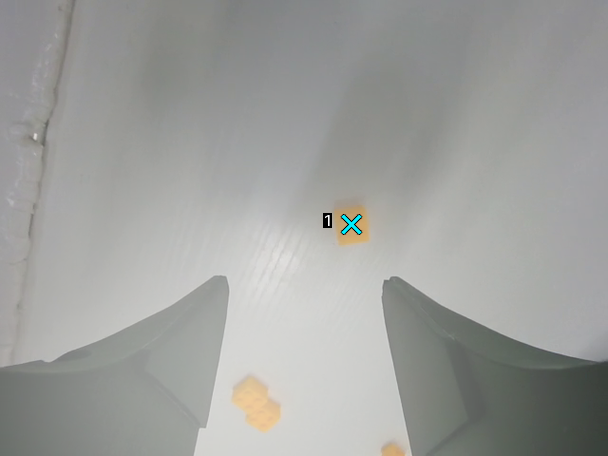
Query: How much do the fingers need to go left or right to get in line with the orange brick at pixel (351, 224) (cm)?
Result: 2.4 cm right.
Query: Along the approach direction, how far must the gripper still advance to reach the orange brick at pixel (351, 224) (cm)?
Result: 4.4 cm.
